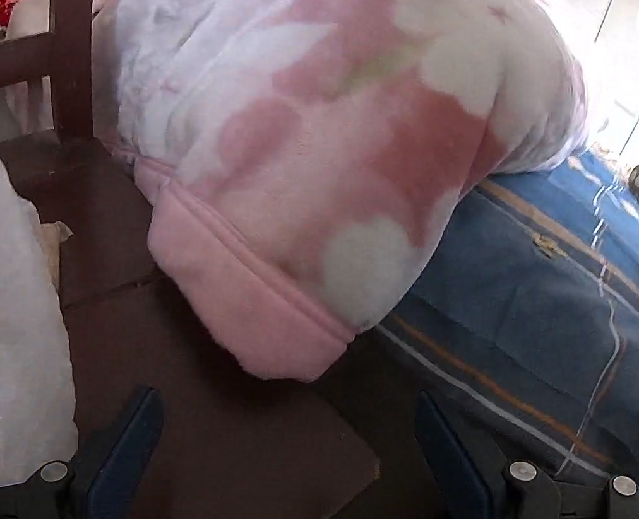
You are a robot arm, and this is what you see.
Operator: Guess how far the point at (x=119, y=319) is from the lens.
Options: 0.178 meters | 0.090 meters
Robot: 0.178 meters
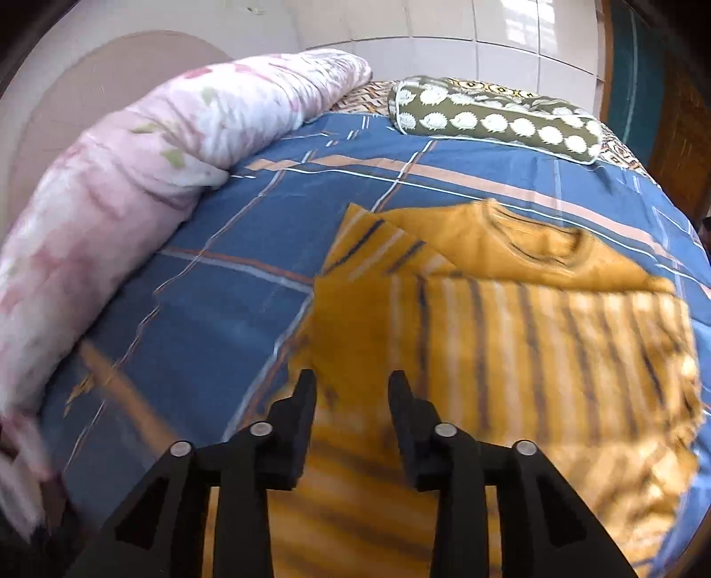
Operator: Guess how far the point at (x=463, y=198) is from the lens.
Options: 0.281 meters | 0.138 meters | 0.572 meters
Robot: 0.281 meters
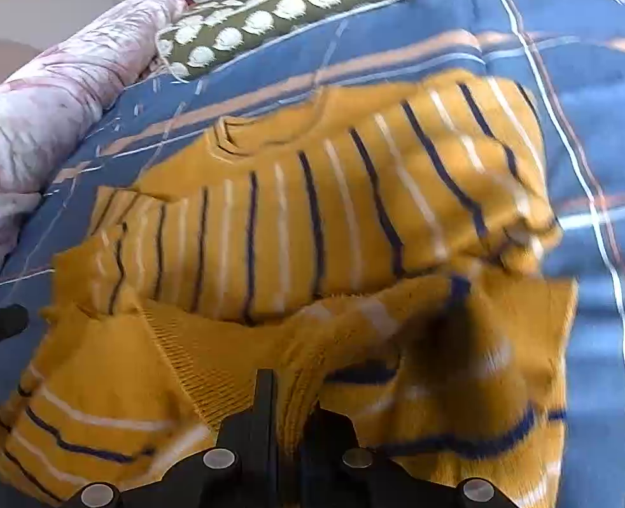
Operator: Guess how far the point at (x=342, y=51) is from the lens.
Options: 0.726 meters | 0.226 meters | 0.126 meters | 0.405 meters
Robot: 0.405 meters
